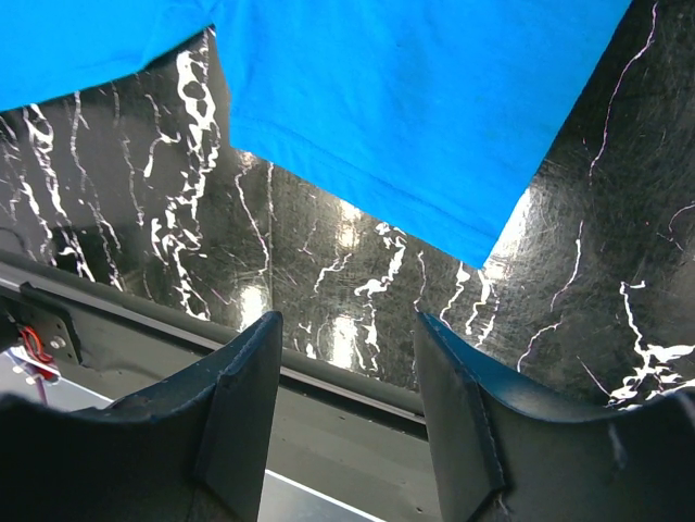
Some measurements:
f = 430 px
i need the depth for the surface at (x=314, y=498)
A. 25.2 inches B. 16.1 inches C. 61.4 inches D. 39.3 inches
B.
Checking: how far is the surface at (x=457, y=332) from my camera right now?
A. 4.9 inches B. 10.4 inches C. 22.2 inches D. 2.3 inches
B.
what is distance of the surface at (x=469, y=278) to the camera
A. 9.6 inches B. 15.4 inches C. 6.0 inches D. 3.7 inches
A.
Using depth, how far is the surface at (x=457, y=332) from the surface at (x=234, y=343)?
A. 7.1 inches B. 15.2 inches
A.
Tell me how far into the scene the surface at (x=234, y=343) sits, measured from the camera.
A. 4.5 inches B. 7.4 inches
A.
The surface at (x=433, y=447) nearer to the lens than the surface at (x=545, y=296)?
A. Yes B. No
A.
